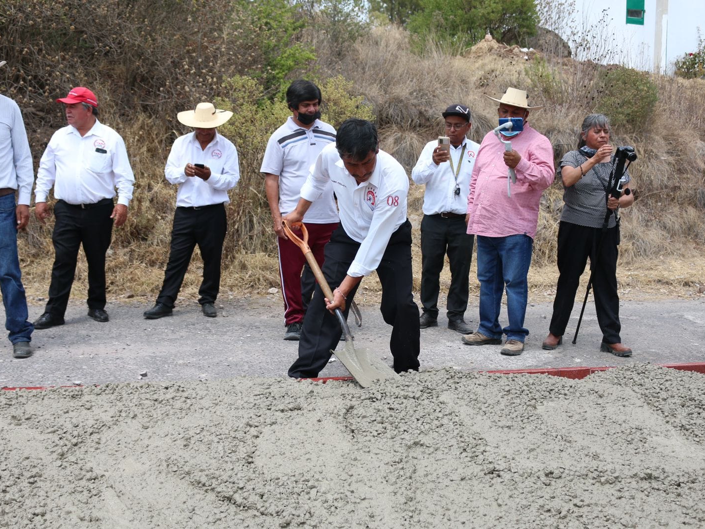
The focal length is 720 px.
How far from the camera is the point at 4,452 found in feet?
10.7

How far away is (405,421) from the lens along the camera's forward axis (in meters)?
3.60

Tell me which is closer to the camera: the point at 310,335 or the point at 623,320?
the point at 310,335

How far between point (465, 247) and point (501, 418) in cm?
275

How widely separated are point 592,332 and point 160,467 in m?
4.32

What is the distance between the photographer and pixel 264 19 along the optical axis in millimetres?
10917

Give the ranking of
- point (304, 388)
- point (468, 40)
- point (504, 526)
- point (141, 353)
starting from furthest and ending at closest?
point (468, 40) → point (141, 353) → point (304, 388) → point (504, 526)

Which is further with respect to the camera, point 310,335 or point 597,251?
point 597,251

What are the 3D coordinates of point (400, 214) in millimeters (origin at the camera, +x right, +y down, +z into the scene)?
(278, -291, 4222)

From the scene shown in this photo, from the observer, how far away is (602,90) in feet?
38.4

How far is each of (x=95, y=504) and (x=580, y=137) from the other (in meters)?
4.22

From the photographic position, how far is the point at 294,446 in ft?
11.0

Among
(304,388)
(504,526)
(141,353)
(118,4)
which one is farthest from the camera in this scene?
(118,4)

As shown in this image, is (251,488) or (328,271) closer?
(251,488)

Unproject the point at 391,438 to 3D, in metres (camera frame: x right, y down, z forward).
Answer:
(0.19, 0.84, 3.47)

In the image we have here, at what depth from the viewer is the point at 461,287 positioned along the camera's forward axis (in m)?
6.29

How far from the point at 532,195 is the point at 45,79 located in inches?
283

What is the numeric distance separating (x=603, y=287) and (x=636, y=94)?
6.95 meters

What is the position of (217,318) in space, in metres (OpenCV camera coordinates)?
(-1.21, 0.49, 6.50)

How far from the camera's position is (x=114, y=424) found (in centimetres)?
354

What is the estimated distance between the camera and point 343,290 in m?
4.14

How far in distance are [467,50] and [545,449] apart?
41.1ft

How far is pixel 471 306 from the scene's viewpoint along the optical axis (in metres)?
7.27
